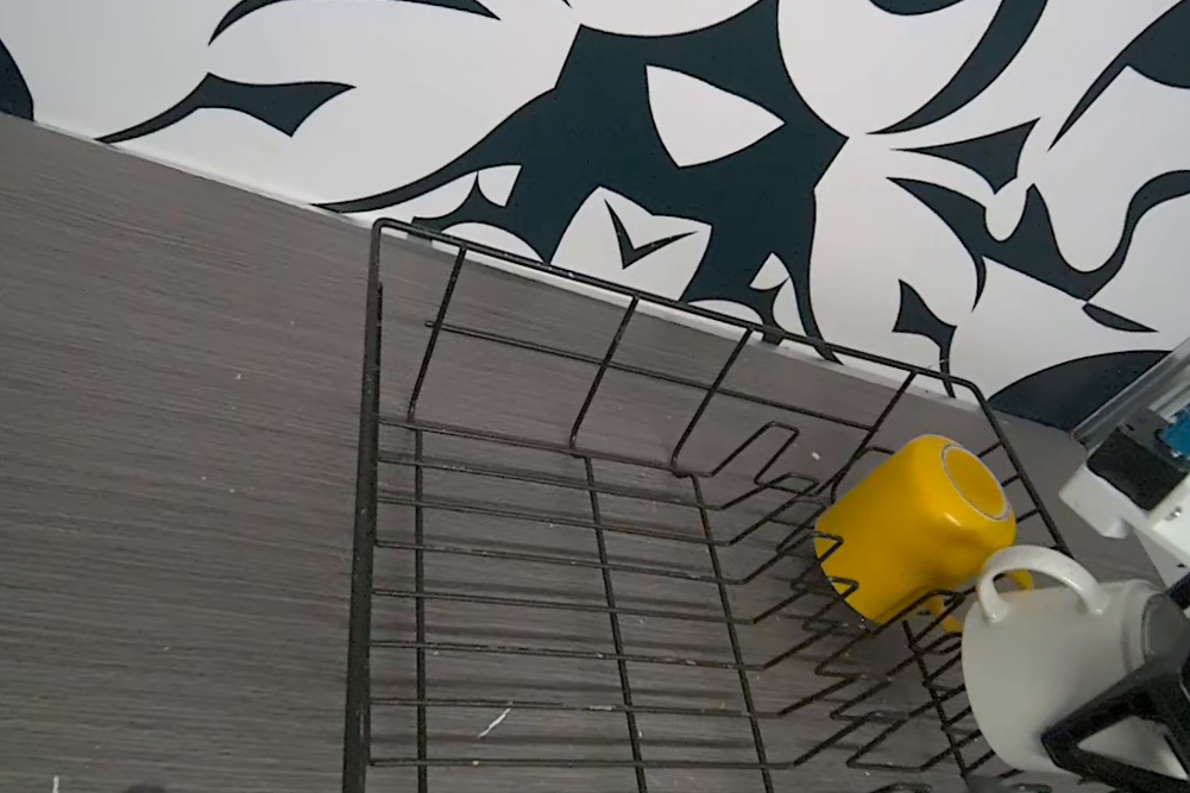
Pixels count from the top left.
Q1. Ranked by vertical place in the image, with rank 1 nearest the top edge, which of the white mug at pixel column 1055, row 646 or the yellow mug at pixel column 920, row 522 has the higher-numbered rank?
A1. the white mug

Q2. Drag the yellow mug at pixel column 920, row 522 horizontally toward the nearest side edge of the frame. Which of its sides is at the front, right or left?
A2. right

Q3. Would a line sliding down from the top of the photo reach the yellow mug at pixel column 920, row 522 before the white mug at pixel column 1055, row 646?
A3. yes

